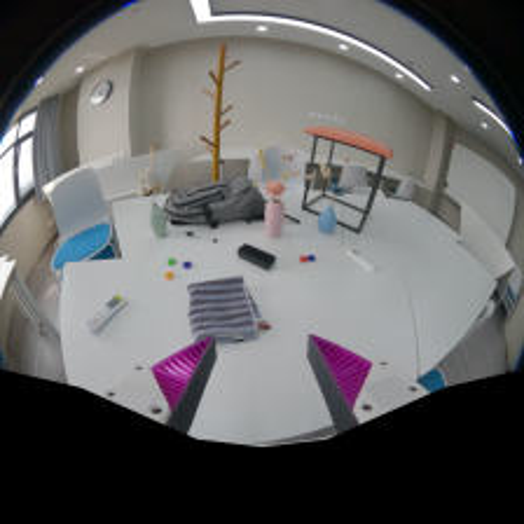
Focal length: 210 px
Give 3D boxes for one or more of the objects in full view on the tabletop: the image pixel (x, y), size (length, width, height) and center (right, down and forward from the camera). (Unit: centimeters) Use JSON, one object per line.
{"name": "white remote control", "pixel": [101, 316], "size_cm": [15.4, 6.0, 2.9], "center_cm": [-45.8, 15.9, 44.8]}
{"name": "striped cloth", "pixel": [225, 309], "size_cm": [18.1, 17.6, 3.7], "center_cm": [-10.0, 12.8, 52.2]}

